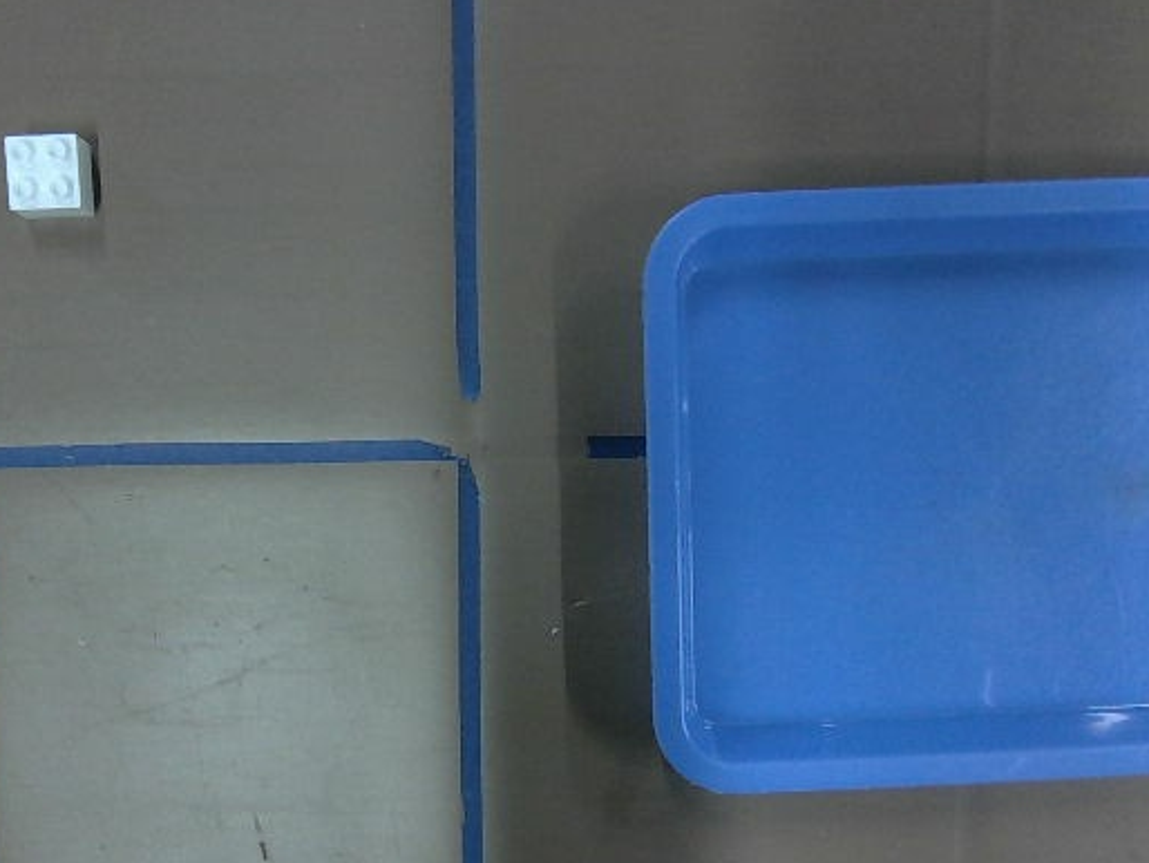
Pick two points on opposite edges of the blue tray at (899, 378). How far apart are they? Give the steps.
Physical size ≈ 26.3 cm
Opposite edges: (896, 189), (909, 784)
Size in pixels = sqrt((909 - 896)^2 + (784 - 189)^2) = 595 px
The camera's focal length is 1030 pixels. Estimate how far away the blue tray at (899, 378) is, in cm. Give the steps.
Distance = focal length * physical size / size in pixels = 1030 * 26.3 / 595 = 45.5 cm
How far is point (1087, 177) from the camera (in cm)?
47.2
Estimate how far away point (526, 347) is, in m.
0.48
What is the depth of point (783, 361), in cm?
47.9
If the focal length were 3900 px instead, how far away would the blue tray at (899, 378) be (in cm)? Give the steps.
Distance = focal length * physical size / size in pixels = 3900 * 26.3 / 595 = 172.4 cm
